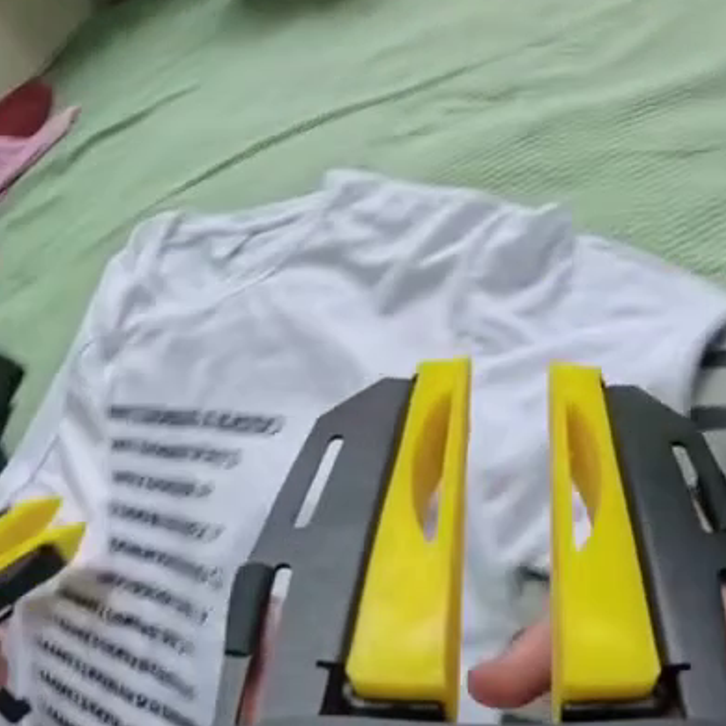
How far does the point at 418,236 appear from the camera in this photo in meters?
0.40

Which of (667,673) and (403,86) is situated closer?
(667,673)

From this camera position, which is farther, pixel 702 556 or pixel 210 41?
pixel 210 41

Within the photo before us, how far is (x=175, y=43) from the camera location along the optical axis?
0.94 metres

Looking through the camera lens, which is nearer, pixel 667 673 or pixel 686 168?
pixel 667 673

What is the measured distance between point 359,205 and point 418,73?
0.725 ft

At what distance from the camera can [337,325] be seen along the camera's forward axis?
0.39 meters

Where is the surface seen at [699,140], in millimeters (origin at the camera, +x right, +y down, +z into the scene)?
(256, -186, 331)

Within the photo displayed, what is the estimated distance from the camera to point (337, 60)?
62.9 centimetres

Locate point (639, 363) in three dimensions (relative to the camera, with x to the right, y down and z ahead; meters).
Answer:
(0.130, -0.001, 0.221)

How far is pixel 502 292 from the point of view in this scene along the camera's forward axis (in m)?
0.34

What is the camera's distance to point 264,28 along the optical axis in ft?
2.62

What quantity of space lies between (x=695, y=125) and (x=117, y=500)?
567mm

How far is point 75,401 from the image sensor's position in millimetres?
478

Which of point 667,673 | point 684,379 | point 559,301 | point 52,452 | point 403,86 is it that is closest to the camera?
point 667,673

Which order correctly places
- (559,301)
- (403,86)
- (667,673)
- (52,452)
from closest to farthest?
1. (667,673)
2. (559,301)
3. (52,452)
4. (403,86)

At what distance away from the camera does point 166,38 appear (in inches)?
38.86

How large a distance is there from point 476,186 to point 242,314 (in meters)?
0.22

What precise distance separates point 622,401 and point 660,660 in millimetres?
53

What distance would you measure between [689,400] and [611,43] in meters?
0.45

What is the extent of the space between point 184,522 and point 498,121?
16.51 inches

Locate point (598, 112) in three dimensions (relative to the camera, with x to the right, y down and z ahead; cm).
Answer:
(19.1, -22.1, 38.5)

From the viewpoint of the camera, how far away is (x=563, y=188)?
1.182 feet
